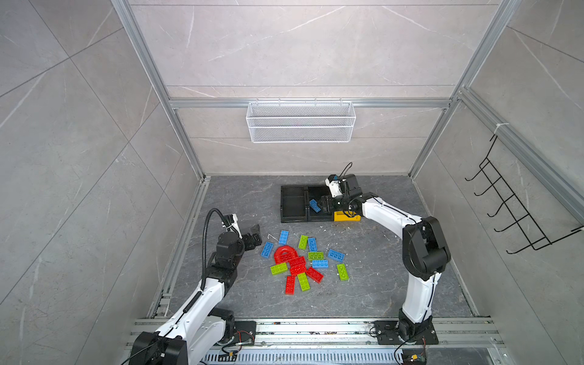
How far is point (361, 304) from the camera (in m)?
0.81
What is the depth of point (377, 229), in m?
1.01
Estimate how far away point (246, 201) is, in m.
1.12
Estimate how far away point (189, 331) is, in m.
0.45
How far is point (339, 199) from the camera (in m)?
0.83
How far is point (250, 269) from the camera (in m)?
0.90
